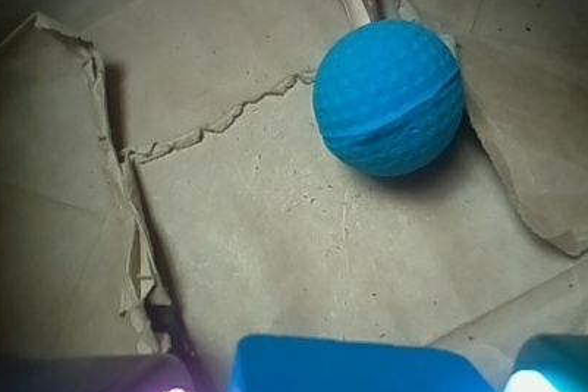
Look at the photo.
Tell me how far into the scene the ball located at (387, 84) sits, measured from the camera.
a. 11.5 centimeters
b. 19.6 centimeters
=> a
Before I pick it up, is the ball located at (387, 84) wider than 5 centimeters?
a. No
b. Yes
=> a
